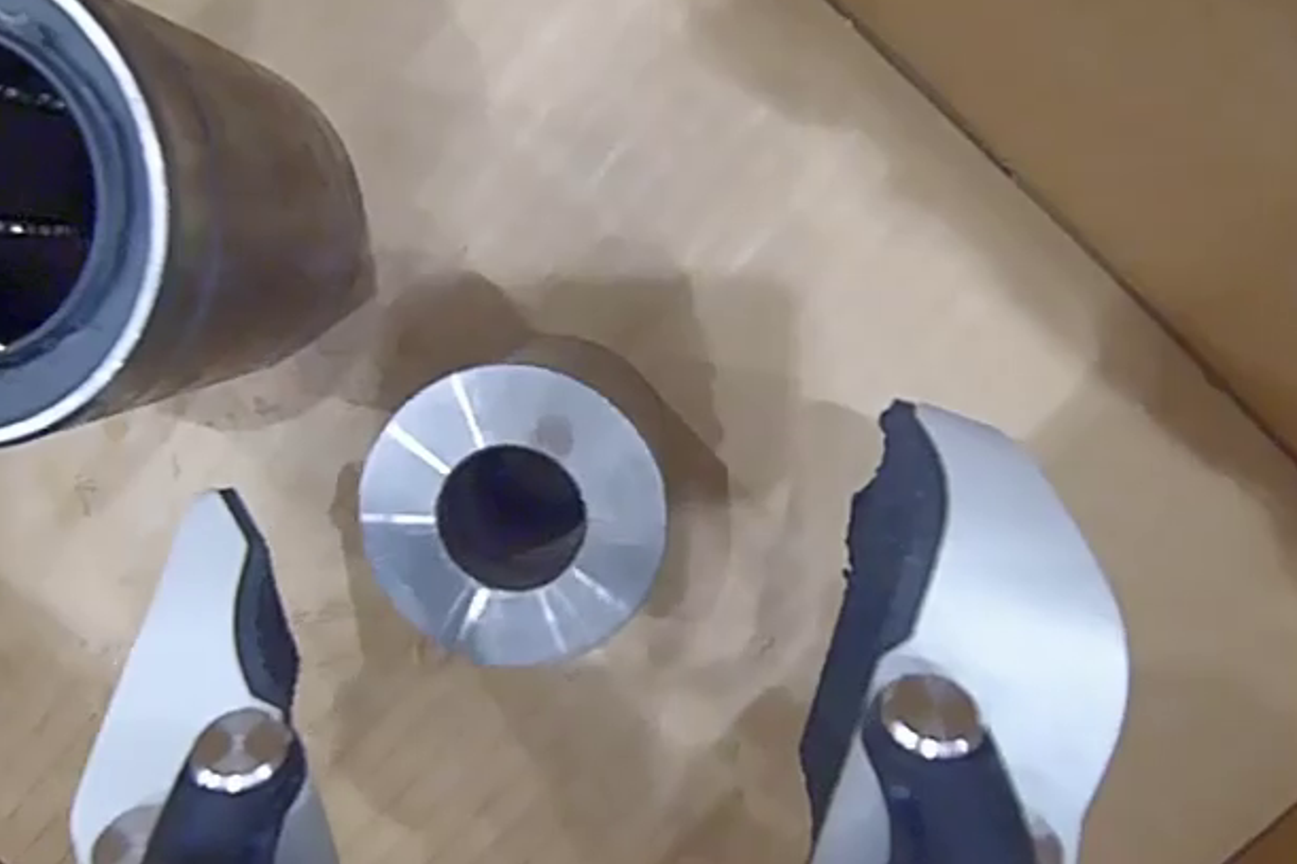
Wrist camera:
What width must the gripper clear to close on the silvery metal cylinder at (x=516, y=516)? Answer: ~3.7 cm
